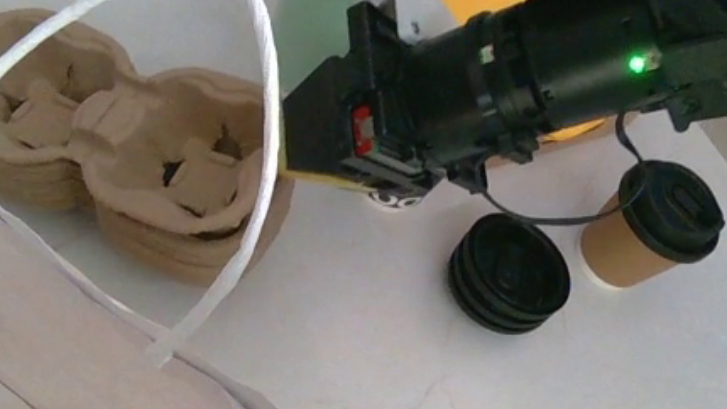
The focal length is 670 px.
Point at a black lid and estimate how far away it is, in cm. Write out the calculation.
Position in the image: (673, 217)
Edge pixels: (631, 169), (712, 251)
Size in pixels = sqrt((712 - 631)^2 + (251 - 169)^2) = 115 px
Real size ≈ 8.7 cm
Distance = focal length * real size / size in pixels = 670 * 8.7 / 115 = 50.7 cm
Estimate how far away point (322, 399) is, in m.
0.45
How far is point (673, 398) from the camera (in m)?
0.55
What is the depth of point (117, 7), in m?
0.54
